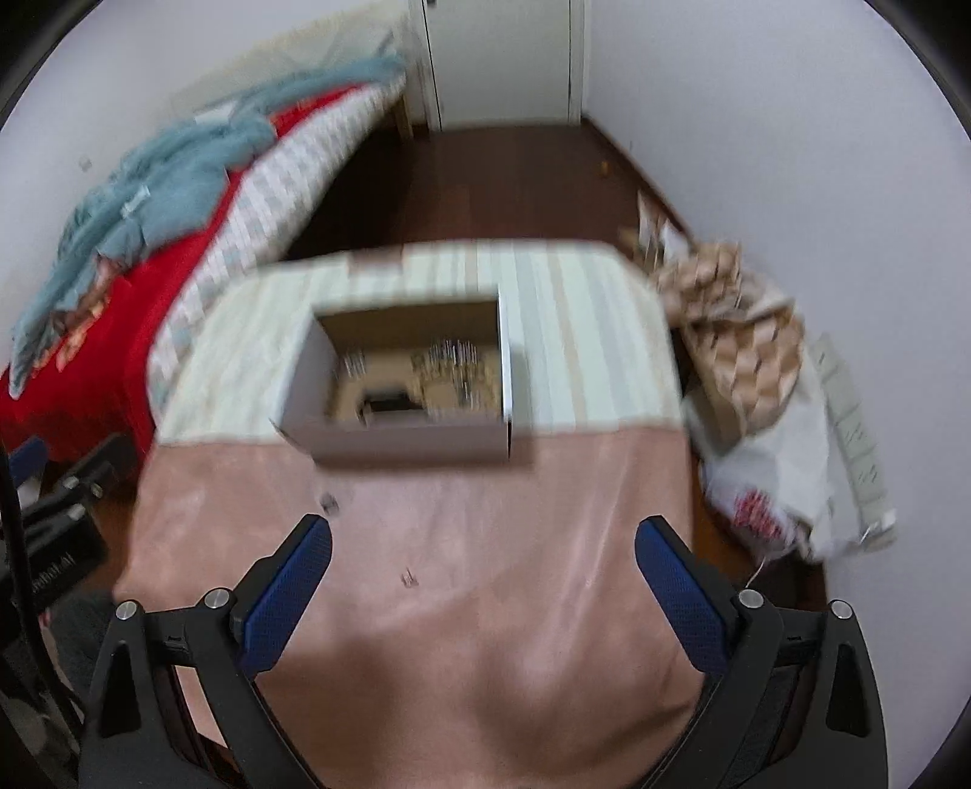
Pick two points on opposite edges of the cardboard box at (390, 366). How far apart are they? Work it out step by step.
Physical span ~ 13.7 cm
Endpoints: (388, 305), (394, 461)
Apparent span = sqrt((394 - 388)**2 + (461 - 305)**2) = 156 px
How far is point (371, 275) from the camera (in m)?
0.427
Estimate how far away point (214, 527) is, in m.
0.284
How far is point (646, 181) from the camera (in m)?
1.237
